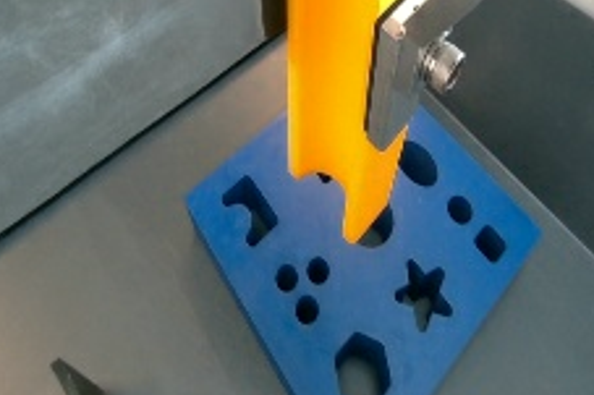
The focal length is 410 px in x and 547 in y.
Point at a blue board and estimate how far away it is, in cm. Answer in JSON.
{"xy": [359, 338], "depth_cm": 32.7}
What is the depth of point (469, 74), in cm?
45.0
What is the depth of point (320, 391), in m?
0.30
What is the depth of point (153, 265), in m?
0.40
